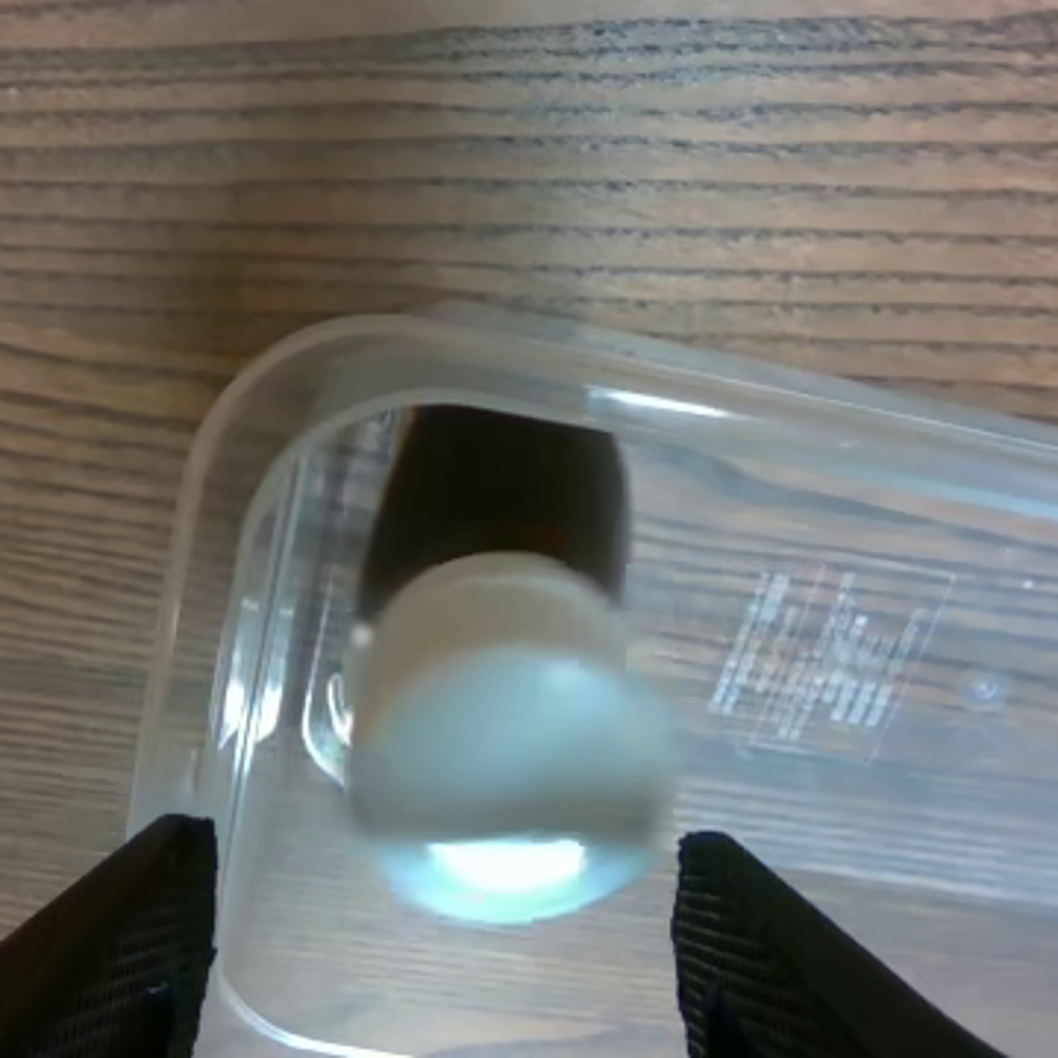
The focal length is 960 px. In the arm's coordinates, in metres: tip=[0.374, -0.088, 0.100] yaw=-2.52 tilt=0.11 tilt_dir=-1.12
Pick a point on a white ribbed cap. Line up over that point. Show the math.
White ribbed cap: pixel (480, 847)
Going straight down, the gripper lands at: (430, 519)
Error right in the picture: about 0.007 m
Error up in the picture: about -0.023 m
Picture right, in the arm's axes = (cos(yaw), sin(yaw)) = (cos(-2.52), sin(-2.52)) = (-0.813, -0.582)
Picture up, in the arm's axes = (-sin(yaw), cos(yaw)) = (0.582, -0.813)
Move = error right * picture right + error up * picture up = 0.007 * (-0.813, -0.582) + (-0.023) * (0.582, -0.813) = (-0.019, 0.015) m
Goal = tip + move = (0.374, -0.088) + (-0.019, 0.015) = (0.355, -0.073) m
Length of the move = sqrt((-0.019)^2 + 0.015^2) = 0.024 m
Lined up to begin with (within 0.02 m)? 0.024 >= 0.02, so no
